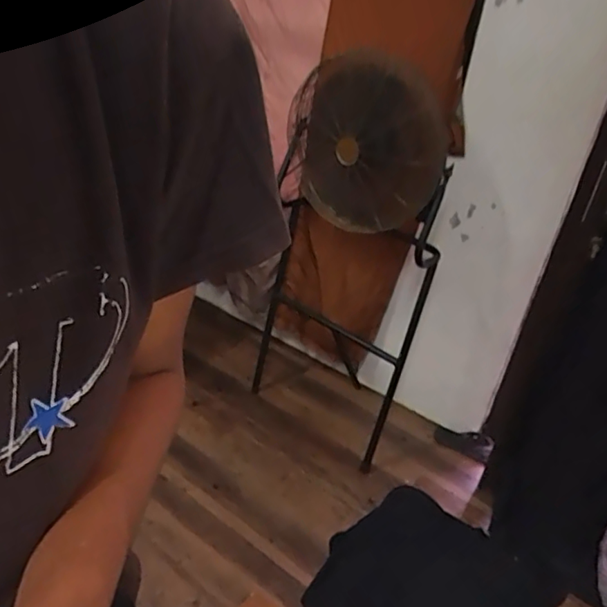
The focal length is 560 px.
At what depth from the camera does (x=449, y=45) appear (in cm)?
141.0

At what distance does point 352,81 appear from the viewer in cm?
146.3

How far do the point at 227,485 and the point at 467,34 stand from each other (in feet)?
4.891

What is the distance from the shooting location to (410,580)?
38.19 inches

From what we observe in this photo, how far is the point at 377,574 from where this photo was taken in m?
1.014

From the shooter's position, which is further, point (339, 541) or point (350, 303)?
point (350, 303)

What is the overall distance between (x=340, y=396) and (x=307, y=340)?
0.837ft

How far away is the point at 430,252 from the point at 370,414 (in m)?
0.710

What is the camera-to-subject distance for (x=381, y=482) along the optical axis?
72.13 inches

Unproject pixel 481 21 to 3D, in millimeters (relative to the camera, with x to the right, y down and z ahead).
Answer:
(467, -741, 1457)

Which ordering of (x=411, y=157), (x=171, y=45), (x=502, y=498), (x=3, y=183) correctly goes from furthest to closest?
1. (x=502, y=498)
2. (x=411, y=157)
3. (x=171, y=45)
4. (x=3, y=183)

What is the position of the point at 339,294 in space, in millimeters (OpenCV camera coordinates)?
(125, -30, 1952)

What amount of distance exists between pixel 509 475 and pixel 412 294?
71.9 centimetres

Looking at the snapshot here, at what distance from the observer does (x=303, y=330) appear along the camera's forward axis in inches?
84.66

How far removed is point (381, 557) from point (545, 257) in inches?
38.85

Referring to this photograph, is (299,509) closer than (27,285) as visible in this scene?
No

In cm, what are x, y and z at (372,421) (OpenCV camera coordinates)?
(25.4, 43.2, 203.2)

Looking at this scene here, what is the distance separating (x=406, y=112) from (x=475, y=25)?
29.6 centimetres

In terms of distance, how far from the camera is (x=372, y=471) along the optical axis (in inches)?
73.57

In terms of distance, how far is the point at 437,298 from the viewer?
6.013 ft

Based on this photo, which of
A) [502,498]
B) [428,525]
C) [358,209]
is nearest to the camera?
[428,525]

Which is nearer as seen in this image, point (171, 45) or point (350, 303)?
point (171, 45)

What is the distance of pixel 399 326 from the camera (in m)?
1.768
